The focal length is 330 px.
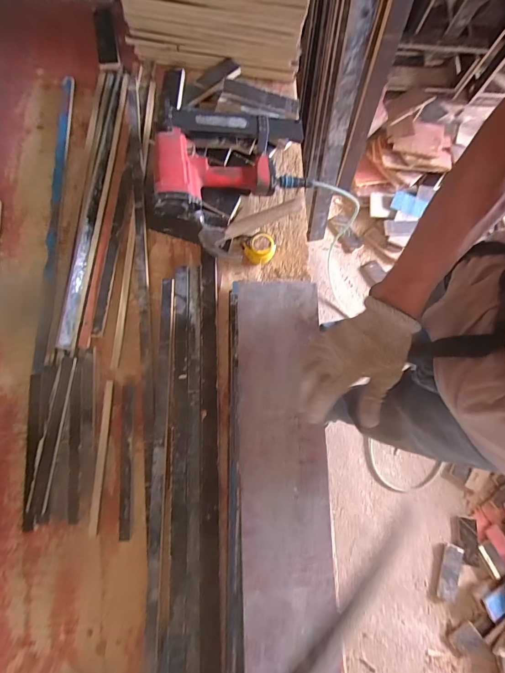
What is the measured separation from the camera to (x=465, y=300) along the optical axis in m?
0.429

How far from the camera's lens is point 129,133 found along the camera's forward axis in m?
0.732

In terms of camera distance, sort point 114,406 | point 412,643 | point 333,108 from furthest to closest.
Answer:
point 412,643, point 333,108, point 114,406

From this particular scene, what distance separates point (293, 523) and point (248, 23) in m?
1.030

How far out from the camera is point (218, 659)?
57.8 centimetres

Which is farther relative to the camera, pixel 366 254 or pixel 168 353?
pixel 366 254

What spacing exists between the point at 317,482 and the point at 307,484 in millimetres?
18

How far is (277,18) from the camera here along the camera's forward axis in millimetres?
711

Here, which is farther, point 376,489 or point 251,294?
point 376,489

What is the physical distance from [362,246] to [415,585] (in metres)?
1.402

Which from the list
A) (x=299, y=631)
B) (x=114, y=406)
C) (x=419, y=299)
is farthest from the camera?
(x=114, y=406)

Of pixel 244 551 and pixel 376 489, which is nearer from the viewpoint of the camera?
pixel 244 551

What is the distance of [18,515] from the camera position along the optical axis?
61.9 centimetres

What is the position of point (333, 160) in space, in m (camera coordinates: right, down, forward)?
(0.284, -0.621, 1.150)

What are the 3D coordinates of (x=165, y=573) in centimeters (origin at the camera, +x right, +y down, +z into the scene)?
(-15.8, 43.2, 59.4)

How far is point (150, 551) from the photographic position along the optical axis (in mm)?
594

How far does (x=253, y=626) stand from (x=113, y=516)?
12.30 inches

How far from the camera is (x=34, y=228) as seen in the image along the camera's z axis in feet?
2.304

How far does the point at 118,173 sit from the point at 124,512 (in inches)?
28.00

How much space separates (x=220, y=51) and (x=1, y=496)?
3.536 ft

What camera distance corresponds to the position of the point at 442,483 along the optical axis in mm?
1322

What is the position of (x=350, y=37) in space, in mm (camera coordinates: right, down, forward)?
(261, -798, 868)

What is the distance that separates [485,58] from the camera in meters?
1.528
